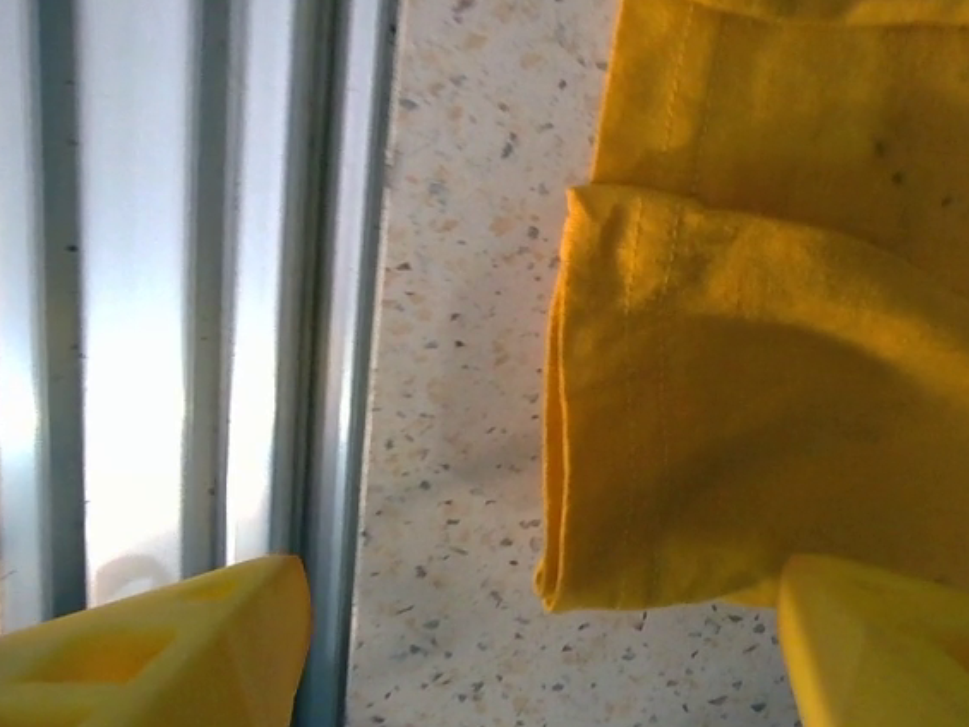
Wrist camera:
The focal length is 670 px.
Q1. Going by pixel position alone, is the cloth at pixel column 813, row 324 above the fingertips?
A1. yes

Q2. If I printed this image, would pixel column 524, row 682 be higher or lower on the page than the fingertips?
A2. lower

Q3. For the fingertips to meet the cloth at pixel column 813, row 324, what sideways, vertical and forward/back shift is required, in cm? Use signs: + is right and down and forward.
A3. 5.3, -1.7, 5.1

